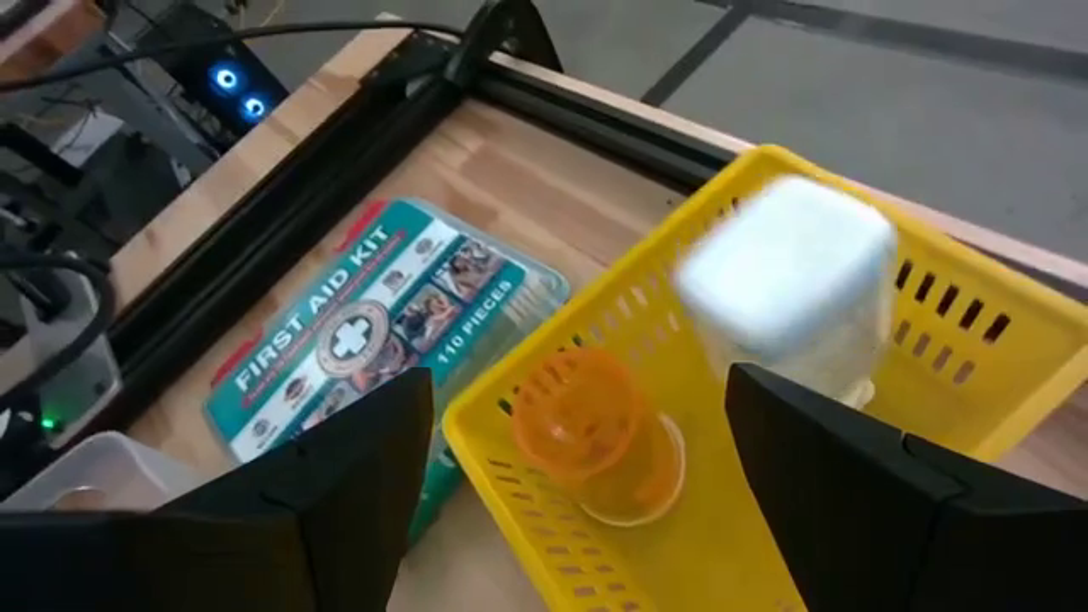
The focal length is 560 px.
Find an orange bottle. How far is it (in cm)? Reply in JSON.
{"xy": [595, 436], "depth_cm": 18.7}
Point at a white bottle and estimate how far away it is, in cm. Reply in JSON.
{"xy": [784, 277], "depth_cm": 13.7}
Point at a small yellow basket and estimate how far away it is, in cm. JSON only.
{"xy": [983, 366], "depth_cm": 17.0}
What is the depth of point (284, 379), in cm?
23.9
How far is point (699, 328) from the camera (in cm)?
15.7
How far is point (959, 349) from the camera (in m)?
0.174
